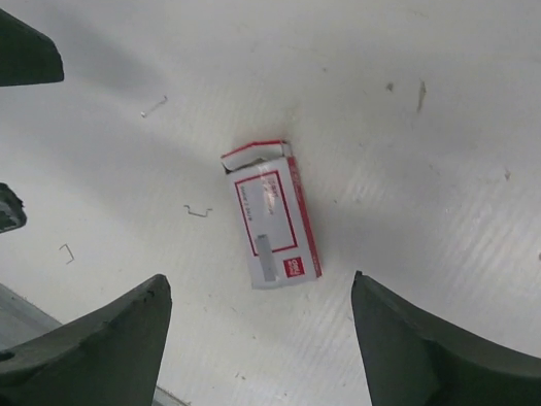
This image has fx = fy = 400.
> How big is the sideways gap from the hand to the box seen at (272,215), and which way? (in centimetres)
0.5 to the right
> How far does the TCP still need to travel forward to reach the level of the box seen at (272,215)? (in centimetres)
6.7
